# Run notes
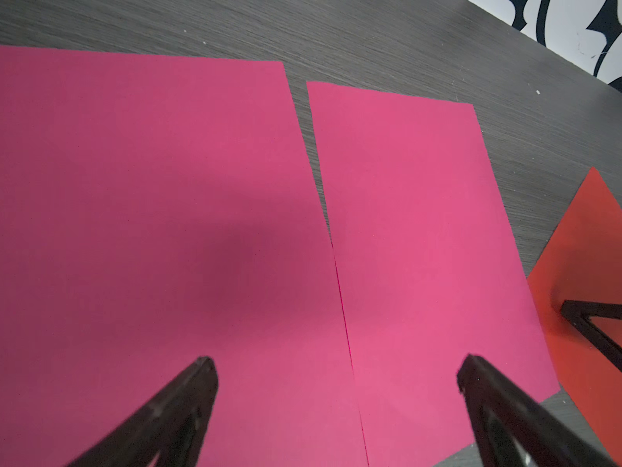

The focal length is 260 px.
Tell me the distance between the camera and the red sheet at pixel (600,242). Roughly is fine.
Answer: Approx. 31 cm.
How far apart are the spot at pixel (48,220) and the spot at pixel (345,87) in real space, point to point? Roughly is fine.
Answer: Approx. 23 cm.
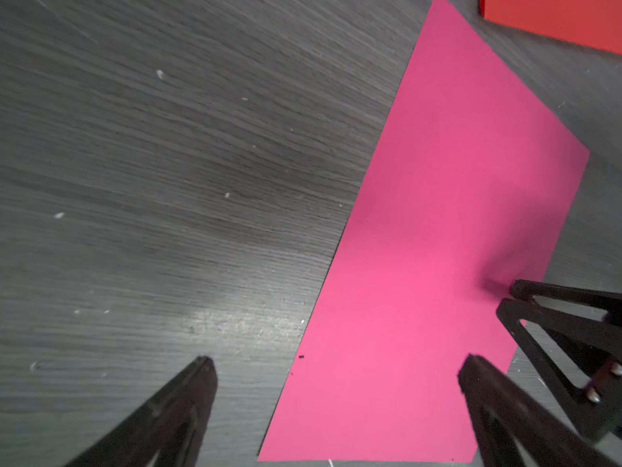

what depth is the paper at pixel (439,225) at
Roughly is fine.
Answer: Approx. 18 cm.
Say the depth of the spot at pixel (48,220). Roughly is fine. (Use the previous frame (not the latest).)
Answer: Approx. 15 cm.
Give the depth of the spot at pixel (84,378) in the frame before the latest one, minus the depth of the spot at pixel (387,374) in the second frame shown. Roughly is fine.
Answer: -5 cm.
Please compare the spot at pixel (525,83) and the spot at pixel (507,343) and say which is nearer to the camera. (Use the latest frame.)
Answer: The spot at pixel (525,83).
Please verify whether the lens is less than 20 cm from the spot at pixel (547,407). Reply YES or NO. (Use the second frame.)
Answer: NO.
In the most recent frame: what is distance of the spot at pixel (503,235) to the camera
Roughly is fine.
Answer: Approx. 20 cm.
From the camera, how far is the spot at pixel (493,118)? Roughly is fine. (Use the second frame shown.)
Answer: Approx. 18 cm.
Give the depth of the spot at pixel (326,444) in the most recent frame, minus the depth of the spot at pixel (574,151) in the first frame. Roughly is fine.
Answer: -16 cm.
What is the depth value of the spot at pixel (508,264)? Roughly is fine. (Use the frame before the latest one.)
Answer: Approx. 25 cm.
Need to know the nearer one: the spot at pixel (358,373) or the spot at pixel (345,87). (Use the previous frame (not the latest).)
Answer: The spot at pixel (358,373).
